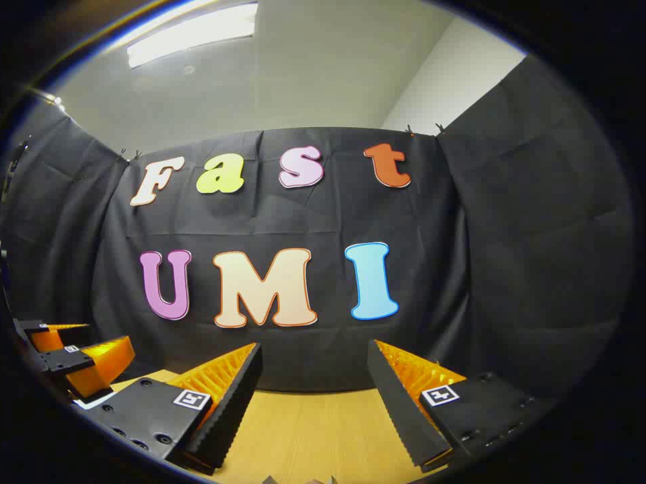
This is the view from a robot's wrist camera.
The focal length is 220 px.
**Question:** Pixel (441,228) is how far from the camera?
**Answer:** Looks like 82.4 cm.

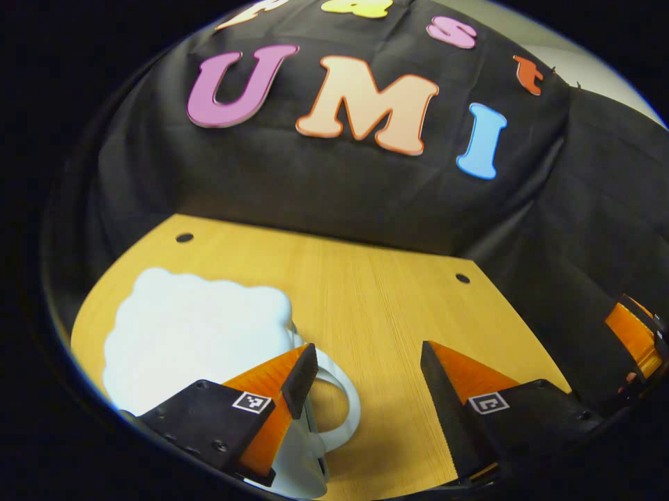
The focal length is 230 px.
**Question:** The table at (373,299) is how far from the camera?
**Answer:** Looks like 47.8 cm.

